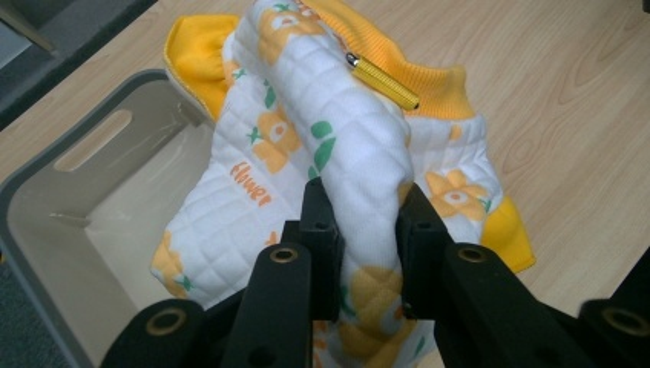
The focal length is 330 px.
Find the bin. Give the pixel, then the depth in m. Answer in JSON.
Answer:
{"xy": [46, 223], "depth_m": 0.308}

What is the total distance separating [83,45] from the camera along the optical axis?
1210 millimetres

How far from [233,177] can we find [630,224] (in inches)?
14.04

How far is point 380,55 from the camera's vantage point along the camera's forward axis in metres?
0.146

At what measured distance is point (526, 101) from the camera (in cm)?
34.3

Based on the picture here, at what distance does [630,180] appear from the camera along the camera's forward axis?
0.310 m

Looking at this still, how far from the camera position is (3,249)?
0.260 metres

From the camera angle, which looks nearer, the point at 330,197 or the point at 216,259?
the point at 330,197

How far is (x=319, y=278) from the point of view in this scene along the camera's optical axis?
80 millimetres

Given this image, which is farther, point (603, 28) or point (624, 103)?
point (603, 28)

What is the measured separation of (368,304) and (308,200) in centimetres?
3.1

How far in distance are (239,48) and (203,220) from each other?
7.8 centimetres

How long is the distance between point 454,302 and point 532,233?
29.3cm

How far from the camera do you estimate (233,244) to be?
112mm

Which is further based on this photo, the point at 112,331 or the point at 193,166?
the point at 193,166

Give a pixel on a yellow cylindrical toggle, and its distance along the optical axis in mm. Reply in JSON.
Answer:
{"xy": [382, 82], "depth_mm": 124}

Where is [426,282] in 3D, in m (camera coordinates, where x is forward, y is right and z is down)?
(0.080, 0.025, 0.024)

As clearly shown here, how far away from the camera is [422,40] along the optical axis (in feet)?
1.236

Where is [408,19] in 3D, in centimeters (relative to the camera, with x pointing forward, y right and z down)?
(38.7, 9.7, -19.3)
